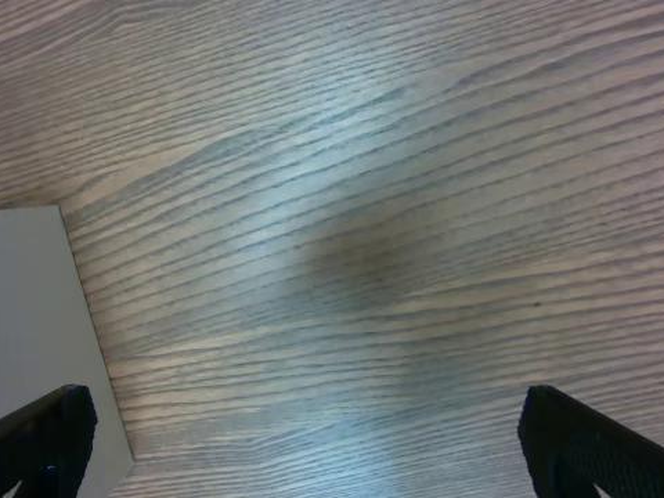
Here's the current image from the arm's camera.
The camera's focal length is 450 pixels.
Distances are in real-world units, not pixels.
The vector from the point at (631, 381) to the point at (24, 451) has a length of 31.4 centimeters.
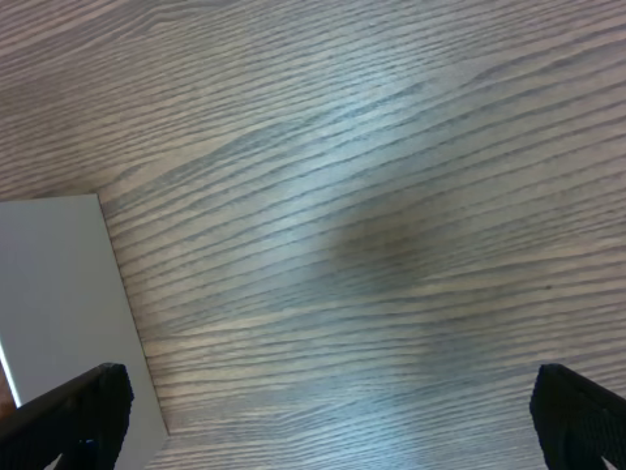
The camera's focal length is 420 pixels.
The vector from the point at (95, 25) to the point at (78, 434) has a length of 27.9 centimeters.
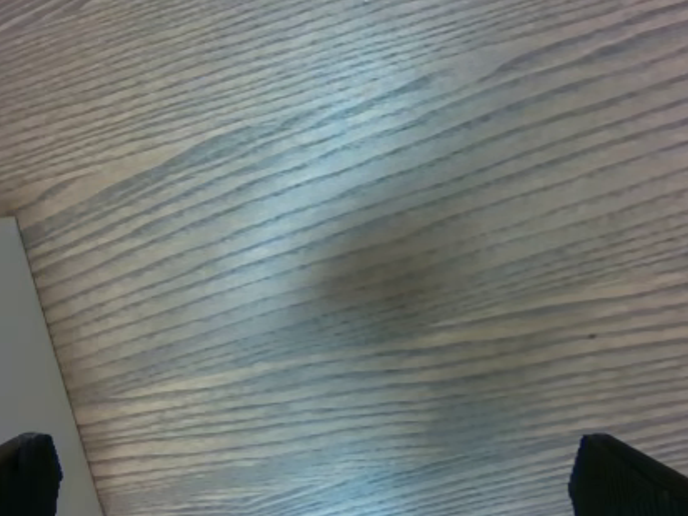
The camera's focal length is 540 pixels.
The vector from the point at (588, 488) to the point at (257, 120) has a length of 22.2 centimeters.
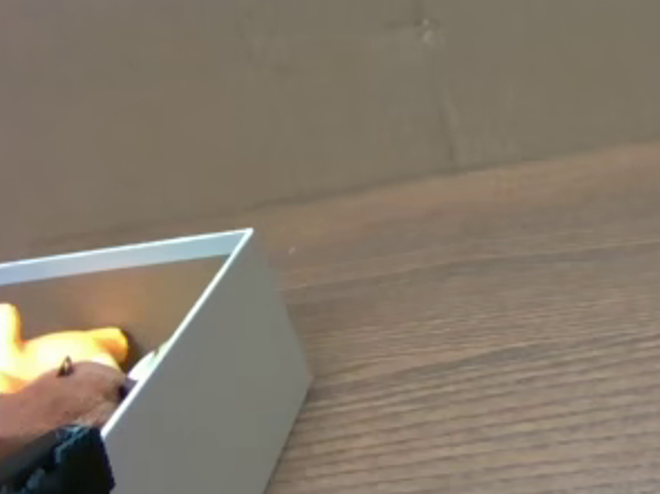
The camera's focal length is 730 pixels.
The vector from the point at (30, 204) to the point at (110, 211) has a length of 8.3 centimeters.
